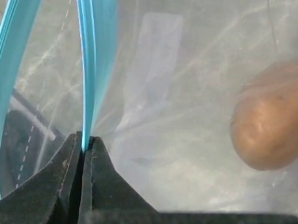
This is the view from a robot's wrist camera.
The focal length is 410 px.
The range from the camera to the spot at (223, 104) is 0.386 metres.
Between the spot at (221, 165) and the teal zipper seen at (93, 10), the one more in the foreground is the teal zipper seen at (93, 10).
Between the spot at (188, 168) and the spot at (31, 161), the object deeper in the scene is the spot at (31, 161).
